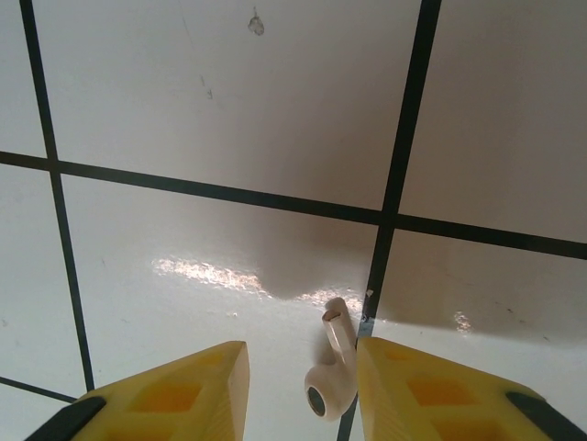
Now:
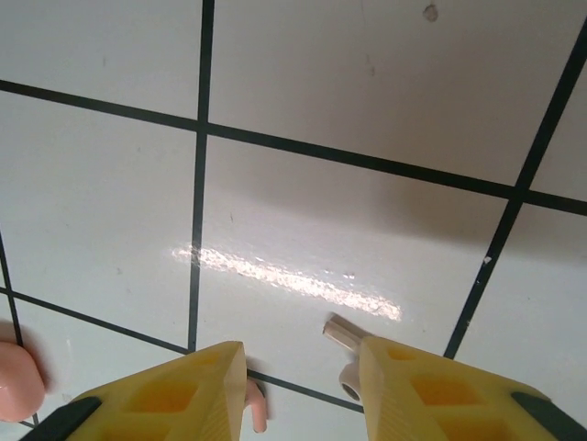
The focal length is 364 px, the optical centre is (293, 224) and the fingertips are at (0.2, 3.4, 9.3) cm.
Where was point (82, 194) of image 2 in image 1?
out of view
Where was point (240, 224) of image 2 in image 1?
[113, 267]
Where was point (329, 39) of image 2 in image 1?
[160, 61]
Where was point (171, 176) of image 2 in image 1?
[34, 221]
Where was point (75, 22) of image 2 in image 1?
out of view
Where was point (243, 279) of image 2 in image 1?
[128, 325]
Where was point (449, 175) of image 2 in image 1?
[316, 203]
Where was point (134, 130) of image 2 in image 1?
out of view
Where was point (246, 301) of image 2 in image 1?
[136, 348]
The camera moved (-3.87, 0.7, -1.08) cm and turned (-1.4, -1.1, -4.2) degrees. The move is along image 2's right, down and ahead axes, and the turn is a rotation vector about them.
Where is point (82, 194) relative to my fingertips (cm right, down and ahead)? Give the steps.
Match in image 1: out of view, so can't triangulate
Depth ≈ 14.4 cm
Right of the camera ≈ -8.5 cm
Down from the camera ≈ -1.2 cm
Offset = (right, down, depth) − fingertips = (-8.5, -1.2, 14.4) − (0.2, 3.4, 9.3) = (-8.7, -4.6, 5.1) cm
Between the fingers? no
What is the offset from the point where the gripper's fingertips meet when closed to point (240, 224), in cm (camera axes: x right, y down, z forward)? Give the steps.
Match in image 1: (113, 267)
Lens distortion: small
Without the rotation = (113, 267) rotated by (1.4, 1.1, 4.2) degrees = (120, 245)
Disparity in x = 120 − 240 = -120 px
Pixels from centre = 120 − 293 = -173 px
Depth = (focal length × move right − pixels from centre × move ahead) ÷ disparity = (364 × (-3.87) − (-173) × (-1.08)) ÷ (-120) = (-1408.68 − 186.84) ÷ (-120) = -1595.52 ÷ (-120) = 13.3 cm
Right of the camera = (x − centre x) × depth ÷ focal length = (240 − 293) × 13.3 ÷ 364 = -1.9 cm
Down from the camera = (y − centre y) × depth ÷ focal length = (224 − 224) × 13.3 ÷ 364 = 0.0 cm
Offset = (right, down, depth) − fingertips = (-1.9, 0.0, 13.3) − (0.2, 3.4, 9.3) = (-2.1, -3.4, 4.0) cm
Between the fingers? no
